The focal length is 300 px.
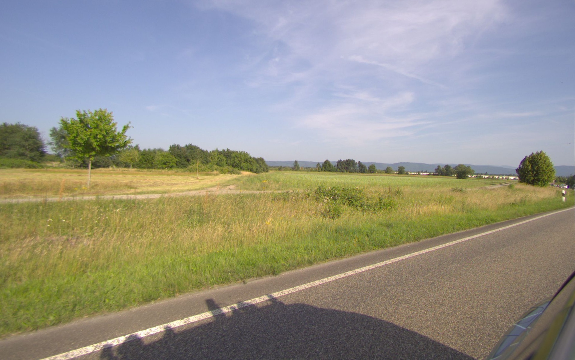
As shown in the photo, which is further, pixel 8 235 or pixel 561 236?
pixel 561 236

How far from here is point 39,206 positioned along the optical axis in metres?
8.19

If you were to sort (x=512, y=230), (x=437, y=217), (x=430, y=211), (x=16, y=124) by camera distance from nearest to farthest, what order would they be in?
(x=512, y=230)
(x=437, y=217)
(x=430, y=211)
(x=16, y=124)

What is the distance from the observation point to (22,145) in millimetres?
73129

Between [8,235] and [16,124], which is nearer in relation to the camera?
[8,235]

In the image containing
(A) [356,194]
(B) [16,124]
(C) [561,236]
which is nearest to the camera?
(C) [561,236]

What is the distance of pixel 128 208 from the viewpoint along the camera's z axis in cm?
932

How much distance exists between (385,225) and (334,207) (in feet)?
7.14

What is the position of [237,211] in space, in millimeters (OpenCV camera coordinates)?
(-1642, 1183, 10610)

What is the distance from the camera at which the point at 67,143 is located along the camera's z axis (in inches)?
700

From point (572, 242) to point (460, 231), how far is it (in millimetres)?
2408

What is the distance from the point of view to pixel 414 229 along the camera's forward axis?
8.26 meters

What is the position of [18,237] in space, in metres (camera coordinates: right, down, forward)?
(-5.94, 1.30, 6.66)

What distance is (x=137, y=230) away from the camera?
7282 millimetres

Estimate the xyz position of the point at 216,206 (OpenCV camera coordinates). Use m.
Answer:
(-2.31, 1.00, 10.25)

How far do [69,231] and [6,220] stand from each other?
1447mm

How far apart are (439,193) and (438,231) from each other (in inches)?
627

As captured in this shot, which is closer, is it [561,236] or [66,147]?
[561,236]

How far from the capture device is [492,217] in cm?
1151

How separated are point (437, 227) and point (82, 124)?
1944cm

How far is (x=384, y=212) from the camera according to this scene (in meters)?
13.0

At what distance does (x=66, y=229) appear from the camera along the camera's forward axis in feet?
23.8

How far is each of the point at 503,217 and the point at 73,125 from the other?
21.2 meters
